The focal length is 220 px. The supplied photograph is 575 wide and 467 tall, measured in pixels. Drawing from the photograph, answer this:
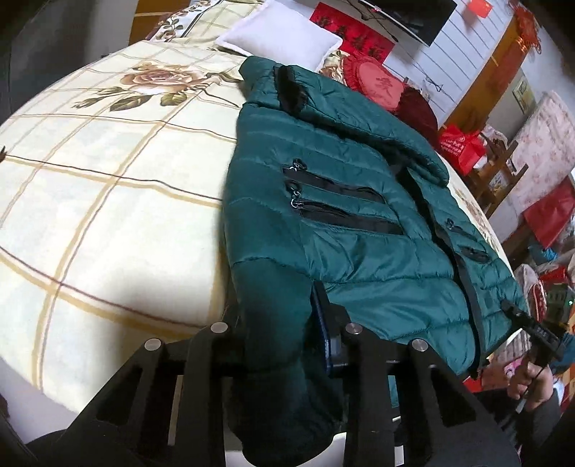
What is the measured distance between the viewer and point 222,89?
1.012 feet

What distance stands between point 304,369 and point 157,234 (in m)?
0.117

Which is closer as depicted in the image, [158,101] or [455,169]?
[158,101]

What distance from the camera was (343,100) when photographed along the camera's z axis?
0.261 m

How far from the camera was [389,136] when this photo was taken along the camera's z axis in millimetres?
271

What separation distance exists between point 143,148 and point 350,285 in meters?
0.209

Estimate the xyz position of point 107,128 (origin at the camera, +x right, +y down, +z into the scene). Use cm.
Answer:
(-19.4, -11.8, 16.4)

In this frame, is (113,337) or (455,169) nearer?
(113,337)

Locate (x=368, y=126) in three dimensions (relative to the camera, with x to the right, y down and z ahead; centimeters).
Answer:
(11.6, -15.0, 26.3)

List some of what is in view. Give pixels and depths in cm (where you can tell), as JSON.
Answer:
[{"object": "green puffer jacket", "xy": [359, 230], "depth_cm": 16.1}, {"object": "sleeve", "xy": [273, 341], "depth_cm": 8.6}, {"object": "white pillow", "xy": [284, 36]}, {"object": "bed", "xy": [108, 180], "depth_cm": 13.4}]

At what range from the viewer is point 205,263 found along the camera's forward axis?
131 mm

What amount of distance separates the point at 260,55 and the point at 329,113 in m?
0.605

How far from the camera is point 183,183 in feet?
0.530

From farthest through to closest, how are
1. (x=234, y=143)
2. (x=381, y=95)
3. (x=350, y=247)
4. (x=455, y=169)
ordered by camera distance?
(x=455, y=169) → (x=381, y=95) → (x=234, y=143) → (x=350, y=247)

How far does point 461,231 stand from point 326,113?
0.289 meters

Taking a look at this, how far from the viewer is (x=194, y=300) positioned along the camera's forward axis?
0.115 m

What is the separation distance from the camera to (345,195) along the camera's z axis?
0.189 m

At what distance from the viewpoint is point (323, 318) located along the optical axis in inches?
3.36
